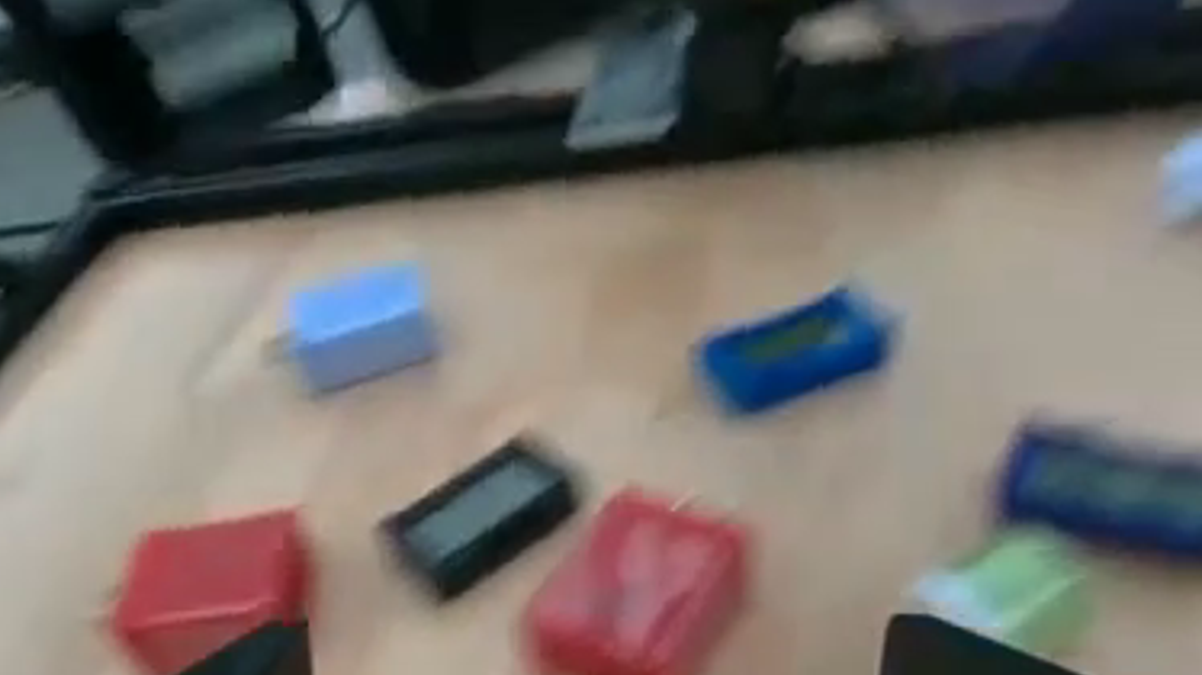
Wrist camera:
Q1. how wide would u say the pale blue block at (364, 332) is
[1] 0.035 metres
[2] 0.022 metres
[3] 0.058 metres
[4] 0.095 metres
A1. 3

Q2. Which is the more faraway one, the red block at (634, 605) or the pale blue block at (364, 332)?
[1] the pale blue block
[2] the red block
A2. 1

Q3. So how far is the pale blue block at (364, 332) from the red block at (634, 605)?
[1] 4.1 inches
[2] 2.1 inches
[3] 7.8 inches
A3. 3

